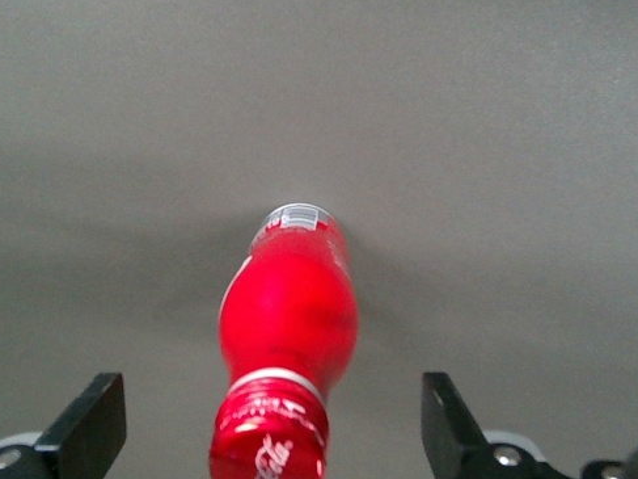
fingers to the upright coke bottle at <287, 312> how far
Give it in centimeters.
2.4cm
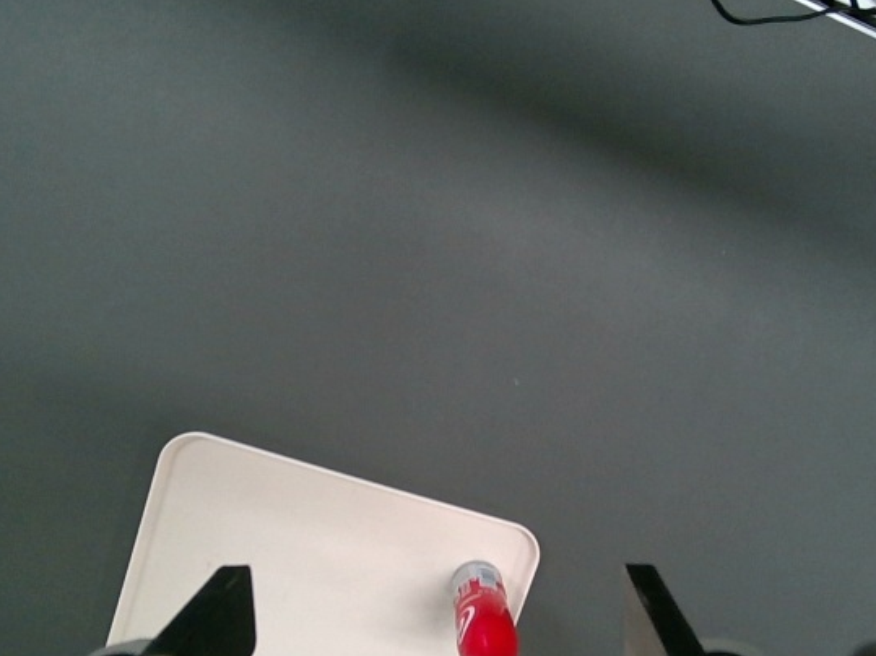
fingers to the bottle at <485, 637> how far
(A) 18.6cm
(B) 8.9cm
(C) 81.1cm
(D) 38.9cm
(D)
